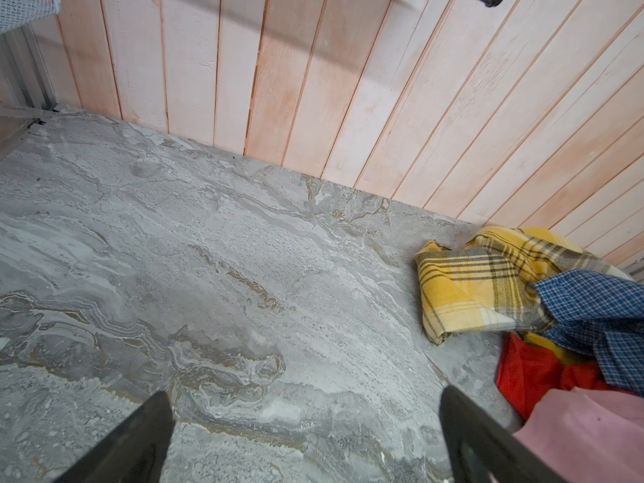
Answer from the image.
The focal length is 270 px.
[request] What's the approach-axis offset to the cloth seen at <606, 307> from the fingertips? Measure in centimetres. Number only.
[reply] 15.4
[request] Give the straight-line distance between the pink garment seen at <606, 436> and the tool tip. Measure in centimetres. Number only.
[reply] 27.0
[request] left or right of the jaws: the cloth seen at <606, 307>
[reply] right
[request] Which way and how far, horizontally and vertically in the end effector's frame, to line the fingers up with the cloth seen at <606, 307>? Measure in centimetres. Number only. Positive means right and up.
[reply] (30.6, -8.4)
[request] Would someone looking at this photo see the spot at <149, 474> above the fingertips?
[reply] no
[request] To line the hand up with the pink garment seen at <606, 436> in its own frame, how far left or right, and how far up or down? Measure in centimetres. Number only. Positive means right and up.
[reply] (23.2, -12.5)
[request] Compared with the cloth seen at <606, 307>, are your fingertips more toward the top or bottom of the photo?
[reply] bottom
